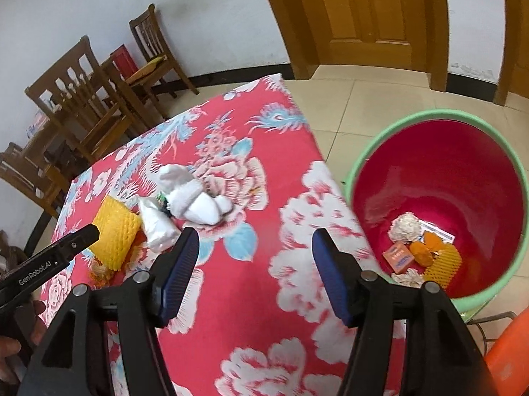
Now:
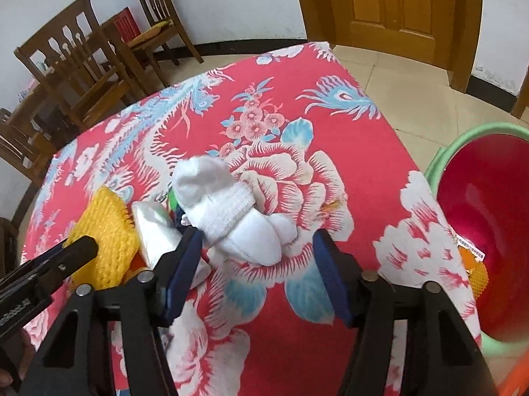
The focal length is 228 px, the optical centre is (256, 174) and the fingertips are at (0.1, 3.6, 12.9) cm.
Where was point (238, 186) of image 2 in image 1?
[195, 180]
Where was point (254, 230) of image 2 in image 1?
[203, 204]
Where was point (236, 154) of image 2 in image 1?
[203, 166]
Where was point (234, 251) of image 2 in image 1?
[192, 217]
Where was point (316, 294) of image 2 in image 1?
[242, 242]
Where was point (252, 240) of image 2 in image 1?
[202, 210]
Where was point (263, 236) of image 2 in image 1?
[208, 208]
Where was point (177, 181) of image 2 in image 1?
[159, 177]
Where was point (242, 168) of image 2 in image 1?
[206, 174]
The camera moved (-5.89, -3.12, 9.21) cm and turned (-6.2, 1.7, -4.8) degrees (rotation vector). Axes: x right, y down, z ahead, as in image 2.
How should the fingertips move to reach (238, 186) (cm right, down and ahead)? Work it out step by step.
Match in image 1: (195, 180)
Lens distortion: small
Without the rotation = (195, 180) rotated by (6.2, -1.7, 4.8) degrees = (188, 150)
Disparity in x = 188 - 238 = -50 px
Pixels from centre = 188 - 256 = -68 px
Depth = (focal length * move right - pixels from centre * move ahead) / disparity = (228 * (-5.89) - (-68) * 9.21) / (-50) = (-1342.92 - (-626.28)) / (-50) = -716.64 / (-50) = 14.3 cm
Right of the camera = (x - centre x) * depth / focal length = (238 - 256) * 14.3 / 228 = -1.1 cm
Down from the camera = (y - centre y) * depth / focal length = (186 - 174) * 14.3 / 228 = 0.8 cm
Offset = (right, down, depth) - fingertips = (-1.1, 0.8, 14.3) - (0.1, 3.6, 12.9) = (-1.2, -2.8, 1.4) cm
Would the fingertips close on that exact spot? no
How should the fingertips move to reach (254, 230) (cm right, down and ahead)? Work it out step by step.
Match in image 1: (203, 204)
Lens distortion: small
Without the rotation = (203, 204) rotated by (6.2, -1.7, 4.8) degrees = (195, 175)
Disparity in x = 195 - 254 = -59 px
Pixels from centre = 195 - 256 = -61 px
Depth = (focal length * move right - pixels from centre * move ahead) / disparity = (228 * (-5.89) - (-61) * 9.21) / (-59) = (-1342.92 - (-561.81)) / (-59) = -781.11 / (-59) = 13.2 cm
Right of the camera = (x - centre x) * depth / focal length = (254 - 256) * 13.2 / 228 = -0.1 cm
Down from the camera = (y - centre y) * depth / focal length = (230 - 174) * 13.2 / 228 = 3.2 cm
Offset = (right, down, depth) - fingertips = (-0.1, 3.2, 13.2) - (0.1, 3.6, 12.9) = (-0.2, -0.4, 0.3) cm
Would the fingertips close on that exact spot? yes
